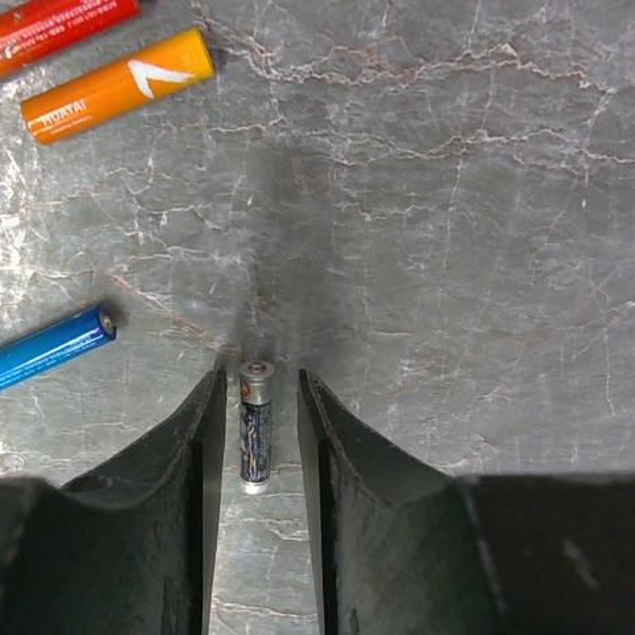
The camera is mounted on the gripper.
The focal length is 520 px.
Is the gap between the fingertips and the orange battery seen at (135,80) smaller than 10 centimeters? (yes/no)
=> Yes
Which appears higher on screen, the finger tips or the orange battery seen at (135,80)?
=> The orange battery seen at (135,80)
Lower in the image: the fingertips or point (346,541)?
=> Point (346,541)
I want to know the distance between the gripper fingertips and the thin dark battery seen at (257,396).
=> 0.4 centimeters
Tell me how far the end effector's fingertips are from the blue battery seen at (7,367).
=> 6.8 centimeters
